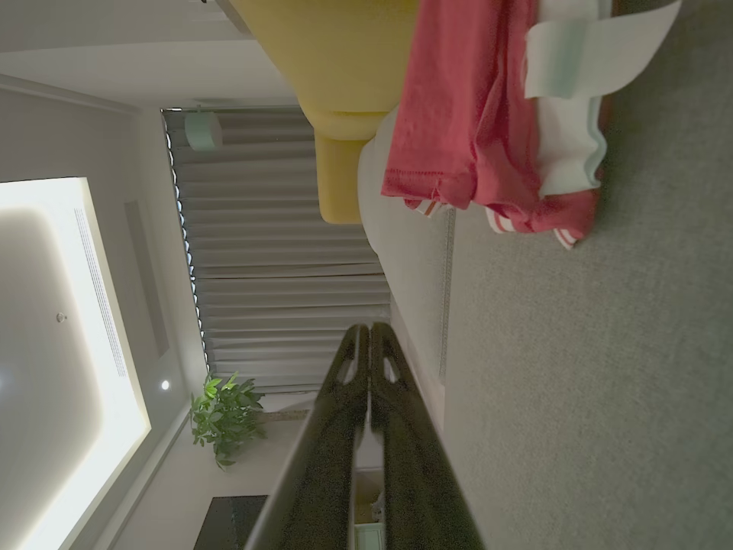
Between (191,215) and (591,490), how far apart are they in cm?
396.4

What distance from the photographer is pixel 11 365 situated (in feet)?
6.768

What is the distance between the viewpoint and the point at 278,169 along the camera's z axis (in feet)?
11.701

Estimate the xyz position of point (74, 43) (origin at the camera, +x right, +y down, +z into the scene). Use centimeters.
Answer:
(-120.8, -96.0, 157.0)

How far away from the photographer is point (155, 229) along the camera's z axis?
11.809 ft

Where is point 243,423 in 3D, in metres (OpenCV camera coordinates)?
(-1.108, 1.333, 3.269)

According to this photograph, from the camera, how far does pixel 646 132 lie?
0.451 ft

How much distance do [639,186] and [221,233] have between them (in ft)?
12.744

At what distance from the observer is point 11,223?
2146 mm

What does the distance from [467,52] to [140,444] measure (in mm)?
3859

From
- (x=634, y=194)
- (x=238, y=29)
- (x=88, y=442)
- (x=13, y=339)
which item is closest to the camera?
(x=634, y=194)

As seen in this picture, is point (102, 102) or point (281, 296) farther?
point (281, 296)

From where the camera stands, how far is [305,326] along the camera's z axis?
4000 mm

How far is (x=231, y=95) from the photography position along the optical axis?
288.4 centimetres

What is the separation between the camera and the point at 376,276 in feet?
12.699

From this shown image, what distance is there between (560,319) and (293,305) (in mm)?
3855

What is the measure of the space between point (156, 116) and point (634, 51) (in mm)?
3980

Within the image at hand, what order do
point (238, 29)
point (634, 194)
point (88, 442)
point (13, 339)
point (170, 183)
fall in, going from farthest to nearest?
1. point (170, 183)
2. point (88, 442)
3. point (13, 339)
4. point (238, 29)
5. point (634, 194)

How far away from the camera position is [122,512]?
2.676 metres

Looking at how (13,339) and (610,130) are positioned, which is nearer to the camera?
(610,130)

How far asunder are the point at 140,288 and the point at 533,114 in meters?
3.866

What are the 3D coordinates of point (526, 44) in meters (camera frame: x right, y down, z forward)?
(0.064, -0.091, 0.154)

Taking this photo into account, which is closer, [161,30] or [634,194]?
[634,194]
